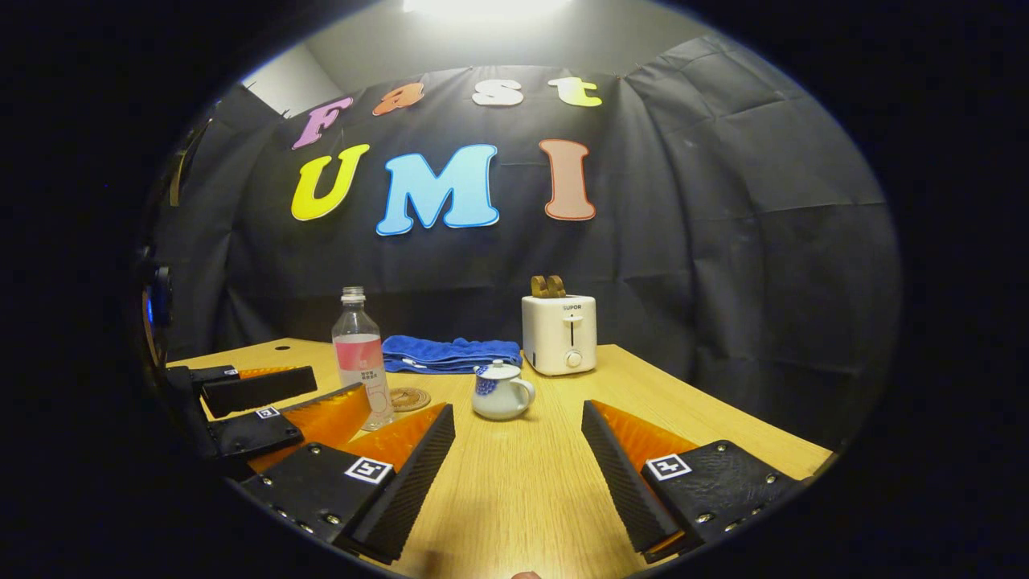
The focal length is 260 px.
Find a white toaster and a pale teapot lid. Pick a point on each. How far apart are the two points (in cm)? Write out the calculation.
White toaster: at (559, 318), depth ≈ 45.2 cm
Pale teapot lid: at (498, 371), depth ≈ 32.4 cm
Offset in the image plane ≈ 12.0 cm
Depth offset = 45.2 − 32.4 = 12.8 cm
Total distance = √(offset in the image plane² + depth offset²) = √(12.0² + 12.8²) = 17.5 cm
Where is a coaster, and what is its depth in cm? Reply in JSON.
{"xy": [408, 399], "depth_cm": 35.4}
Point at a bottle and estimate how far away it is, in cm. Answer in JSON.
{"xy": [355, 330], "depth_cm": 24.1}
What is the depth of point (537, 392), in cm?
40.0
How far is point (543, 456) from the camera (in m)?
0.223
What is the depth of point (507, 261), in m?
0.674
